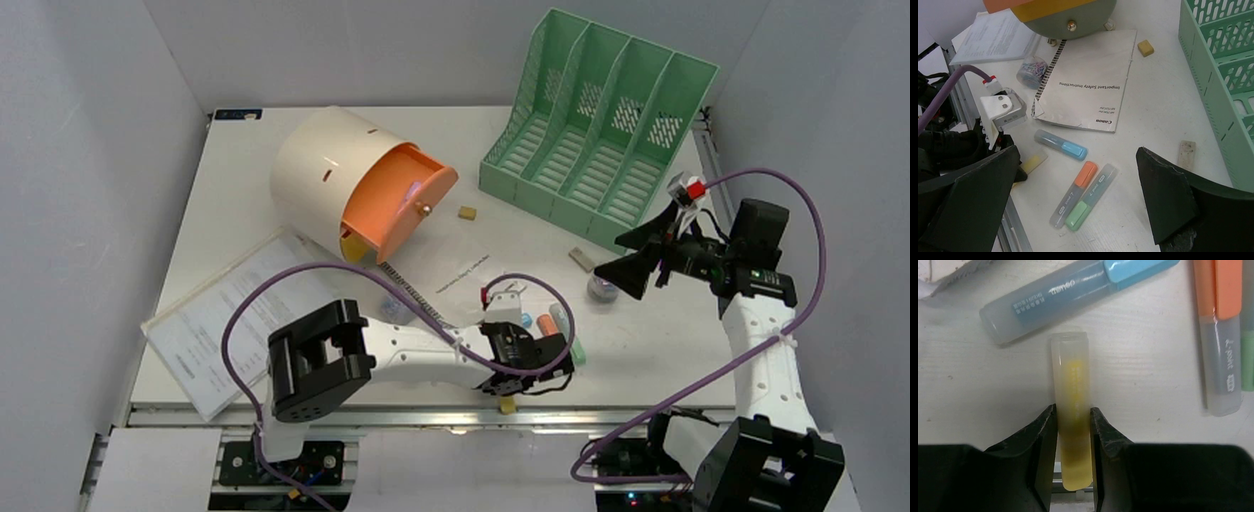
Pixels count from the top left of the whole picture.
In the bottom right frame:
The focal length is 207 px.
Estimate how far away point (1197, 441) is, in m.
0.174
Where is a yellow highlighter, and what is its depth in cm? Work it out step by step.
Position in the image: (1072, 391)
Edge pixels: (1069, 332), (1074, 490)
Size in pixels = √((1074 - 1069)² + (490 - 332)²) = 158 px
Physical size ≈ 11.3 cm
Distance = focal length × physical size / size in pixels = 207 × 11.3 / 158 = 14.8 cm
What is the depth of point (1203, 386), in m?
0.155
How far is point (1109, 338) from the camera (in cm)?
13.5
